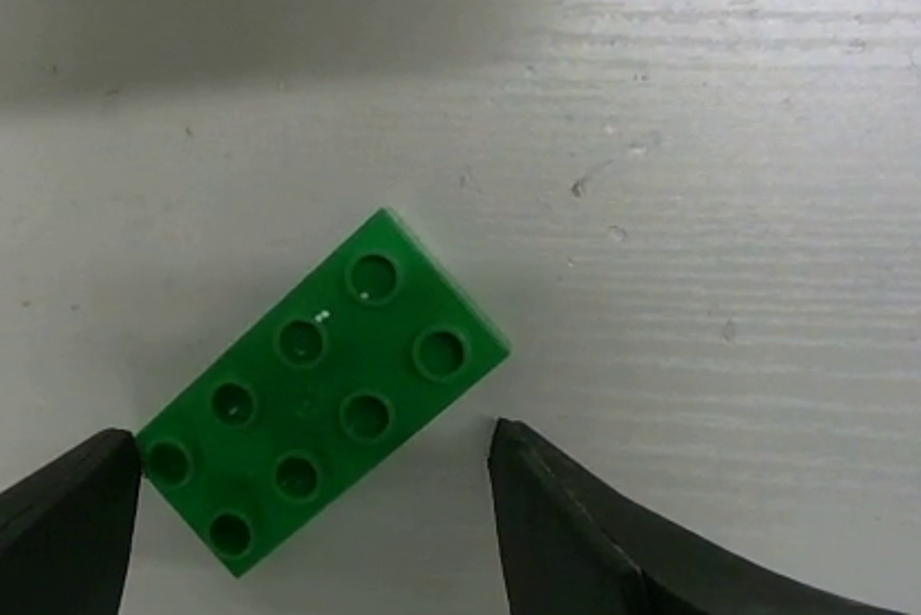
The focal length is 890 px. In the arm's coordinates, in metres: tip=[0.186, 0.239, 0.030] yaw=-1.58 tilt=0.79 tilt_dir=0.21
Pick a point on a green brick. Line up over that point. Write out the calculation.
Green brick: pixel (376, 341)
Going straight down, the gripper lands at: (313, 444)
Offset right in the image ≈ 0.012 m
Offset up in the image ≈ 0.018 m
Image right, in the arm's axes = (cos(yaw), sin(yaw)) = (cos(-1.58), sin(-1.58)) = (-0.009, -1.000)
Image up, in the arm's axes = (-sin(yaw), cos(yaw)) = (1.000, -0.009)
Move = offset right × image right + offset up × image up = 0.012 × (-0.009, -1.000) + 0.018 × (1.000, -0.009) = (0.018, -0.012) m
Goal = tip + move = (0.186, 0.239) + (0.018, -0.012) = (0.204, 0.227) m
Distance to move = √(0.018² + (-0.012)²) = 0.022 m
Lined up before moving (within 0.02 m)? 0.022 ≥ 0.02, so no
